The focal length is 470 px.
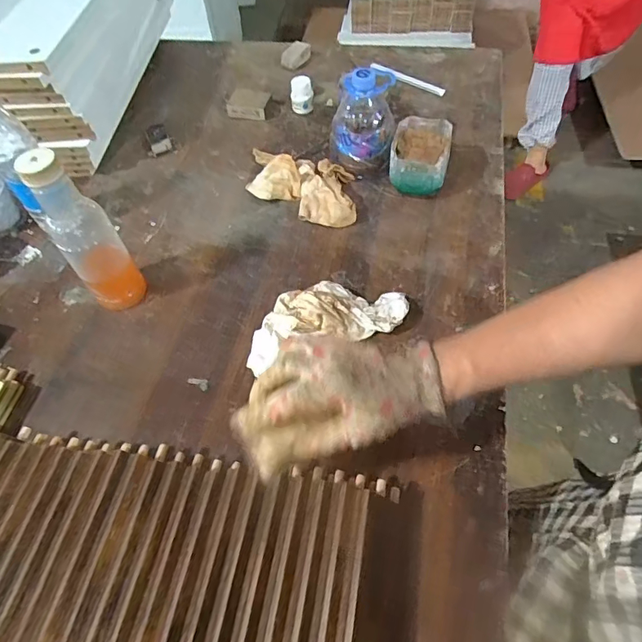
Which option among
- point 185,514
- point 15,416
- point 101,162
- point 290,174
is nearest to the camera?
point 185,514

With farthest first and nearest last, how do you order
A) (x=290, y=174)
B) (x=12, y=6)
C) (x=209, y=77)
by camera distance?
(x=12, y=6) → (x=209, y=77) → (x=290, y=174)

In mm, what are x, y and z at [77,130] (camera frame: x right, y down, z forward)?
(-352, -275, 676)

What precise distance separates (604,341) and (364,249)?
13.09 inches

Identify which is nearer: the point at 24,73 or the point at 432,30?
the point at 24,73

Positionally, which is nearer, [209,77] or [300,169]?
[300,169]

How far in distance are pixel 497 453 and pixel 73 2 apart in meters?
1.740

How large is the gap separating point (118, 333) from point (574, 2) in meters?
1.551

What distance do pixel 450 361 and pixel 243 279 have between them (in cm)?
32.2

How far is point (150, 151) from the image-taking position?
0.754 m

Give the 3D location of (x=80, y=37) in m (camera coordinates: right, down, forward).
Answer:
(-0.363, -0.427, 0.706)

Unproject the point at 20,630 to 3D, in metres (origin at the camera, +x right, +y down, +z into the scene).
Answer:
(-0.224, 0.231, 0.348)

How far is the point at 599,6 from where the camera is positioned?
1.349 metres

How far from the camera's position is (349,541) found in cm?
37.4

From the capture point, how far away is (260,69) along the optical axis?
88.4 centimetres

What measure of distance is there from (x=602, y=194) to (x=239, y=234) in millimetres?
1547

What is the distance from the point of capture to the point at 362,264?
1.974 feet

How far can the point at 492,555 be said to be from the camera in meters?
0.408

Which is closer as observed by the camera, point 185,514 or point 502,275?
point 185,514

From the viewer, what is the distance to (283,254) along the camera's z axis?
2.034ft

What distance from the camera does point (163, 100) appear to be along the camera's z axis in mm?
841

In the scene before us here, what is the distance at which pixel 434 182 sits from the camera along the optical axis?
62.3cm

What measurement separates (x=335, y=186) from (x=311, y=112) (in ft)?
0.744
